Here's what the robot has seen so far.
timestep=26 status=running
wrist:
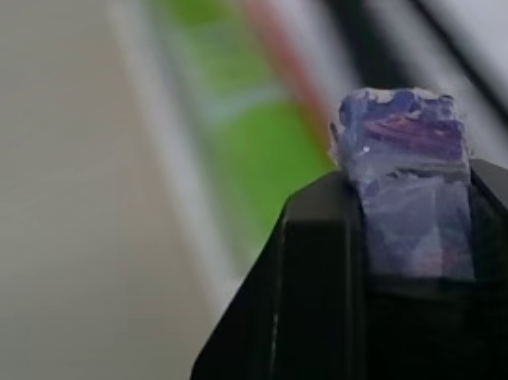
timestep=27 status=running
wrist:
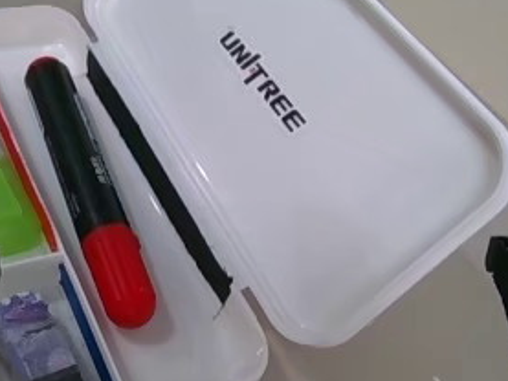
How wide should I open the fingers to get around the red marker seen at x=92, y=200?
2 cm

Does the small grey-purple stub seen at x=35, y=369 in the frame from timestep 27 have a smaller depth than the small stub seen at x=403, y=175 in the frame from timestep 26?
Nope

